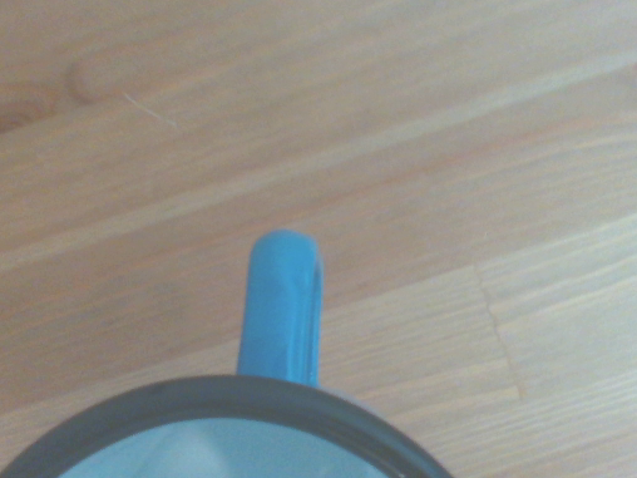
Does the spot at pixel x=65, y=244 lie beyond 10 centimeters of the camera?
yes
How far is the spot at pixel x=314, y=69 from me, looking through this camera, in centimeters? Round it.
approx. 27 centimeters
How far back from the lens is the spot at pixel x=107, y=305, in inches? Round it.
approx. 10 inches
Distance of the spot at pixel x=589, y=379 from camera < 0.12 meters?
no
